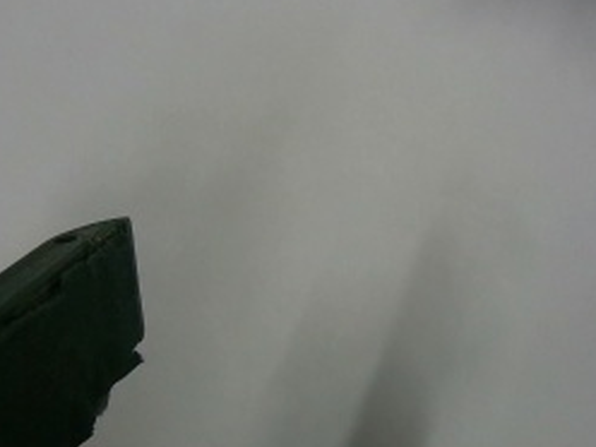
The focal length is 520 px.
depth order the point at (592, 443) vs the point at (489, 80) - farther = The point at (489, 80)
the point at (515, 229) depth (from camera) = 7.0 inches
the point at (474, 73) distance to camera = 8.2 inches
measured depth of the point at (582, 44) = 8.6 inches
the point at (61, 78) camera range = 7.6 inches
